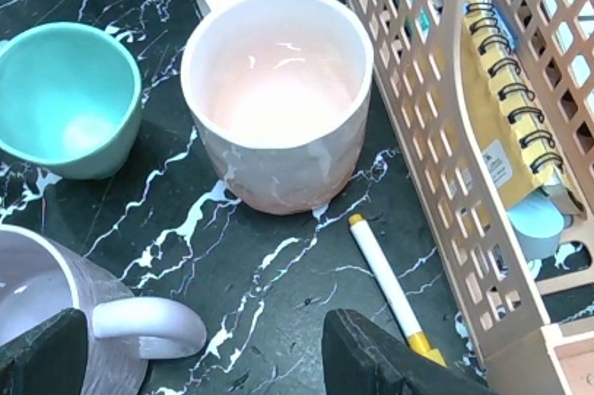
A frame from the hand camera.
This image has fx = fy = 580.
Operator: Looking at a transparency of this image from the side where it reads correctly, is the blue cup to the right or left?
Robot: left
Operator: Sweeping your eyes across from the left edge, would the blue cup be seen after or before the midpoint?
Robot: before
